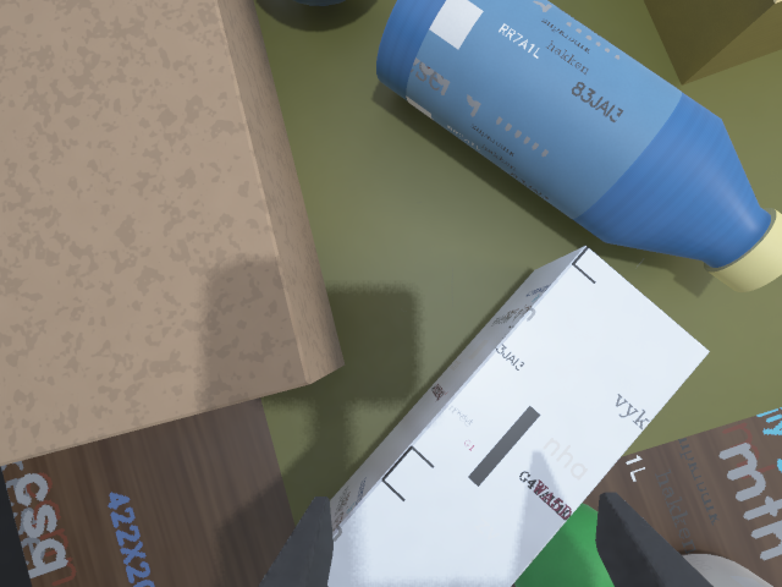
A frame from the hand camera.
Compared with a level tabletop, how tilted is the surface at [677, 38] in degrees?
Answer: ~90°
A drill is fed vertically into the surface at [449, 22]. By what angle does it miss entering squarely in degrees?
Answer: ~23°
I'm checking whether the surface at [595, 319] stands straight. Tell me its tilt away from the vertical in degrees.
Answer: ~90°
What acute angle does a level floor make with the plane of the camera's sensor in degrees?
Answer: ~5°
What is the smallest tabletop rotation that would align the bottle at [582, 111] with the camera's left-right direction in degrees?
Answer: ~37°
